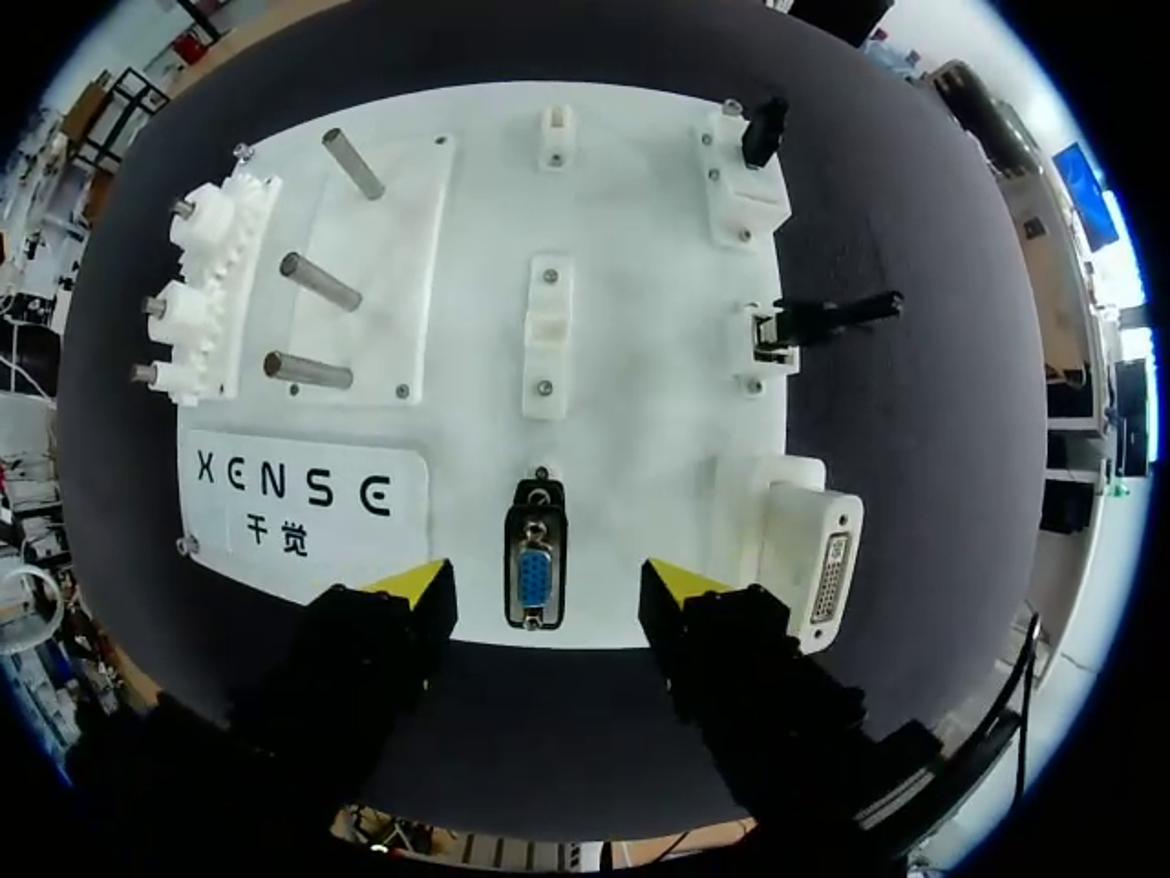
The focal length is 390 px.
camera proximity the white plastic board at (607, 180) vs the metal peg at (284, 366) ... metal peg
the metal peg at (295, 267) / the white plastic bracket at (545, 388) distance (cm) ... 9.1
